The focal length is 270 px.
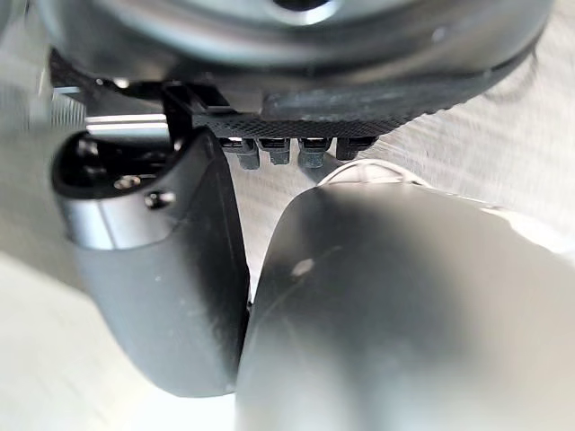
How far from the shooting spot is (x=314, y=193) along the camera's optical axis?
0.383 feet

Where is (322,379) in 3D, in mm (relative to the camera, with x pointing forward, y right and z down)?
(54, 6, 32)

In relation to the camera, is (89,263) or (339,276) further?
(339,276)

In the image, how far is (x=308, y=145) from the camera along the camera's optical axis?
12.3 cm

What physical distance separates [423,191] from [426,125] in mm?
612

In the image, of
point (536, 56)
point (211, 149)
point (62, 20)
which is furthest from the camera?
point (536, 56)

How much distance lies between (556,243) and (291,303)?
0.278 ft

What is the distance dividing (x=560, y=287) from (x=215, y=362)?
8.3cm

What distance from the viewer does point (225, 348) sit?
0.065 m

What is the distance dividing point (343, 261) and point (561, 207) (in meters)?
0.833

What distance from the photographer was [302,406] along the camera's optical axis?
0.171ft

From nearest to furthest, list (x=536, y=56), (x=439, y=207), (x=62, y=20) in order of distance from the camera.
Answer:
(x=62, y=20)
(x=439, y=207)
(x=536, y=56)

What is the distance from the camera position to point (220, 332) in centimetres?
6.3

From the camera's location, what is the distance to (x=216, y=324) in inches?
2.43

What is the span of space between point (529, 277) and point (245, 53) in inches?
3.15

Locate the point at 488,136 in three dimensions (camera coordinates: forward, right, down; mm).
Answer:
(613, 448, -193)

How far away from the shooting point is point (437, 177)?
2.069ft

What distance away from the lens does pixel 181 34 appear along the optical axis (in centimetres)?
4.0

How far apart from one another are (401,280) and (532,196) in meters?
0.780

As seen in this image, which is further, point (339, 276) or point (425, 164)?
point (425, 164)

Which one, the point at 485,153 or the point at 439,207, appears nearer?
the point at 439,207

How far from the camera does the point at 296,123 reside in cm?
8.4

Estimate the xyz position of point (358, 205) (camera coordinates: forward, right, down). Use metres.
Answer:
(0.093, 0.023, -0.005)
